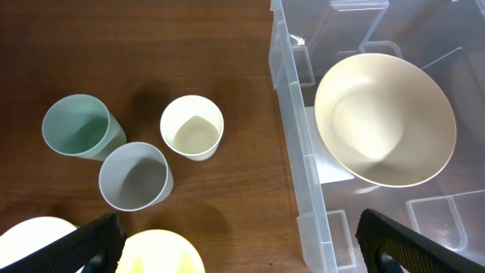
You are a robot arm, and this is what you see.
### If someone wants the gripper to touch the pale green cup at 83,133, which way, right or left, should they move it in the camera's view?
left

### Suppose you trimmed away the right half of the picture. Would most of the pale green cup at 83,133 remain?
yes

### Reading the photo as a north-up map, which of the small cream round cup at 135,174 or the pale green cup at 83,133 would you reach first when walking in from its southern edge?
the small cream round cup

